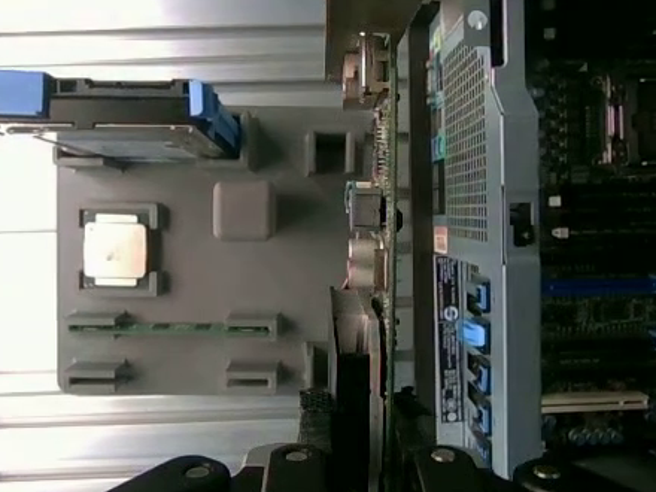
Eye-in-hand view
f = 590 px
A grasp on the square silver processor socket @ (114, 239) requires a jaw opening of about 43 millimetres.
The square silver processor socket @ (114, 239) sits 403 millimetres from the camera.
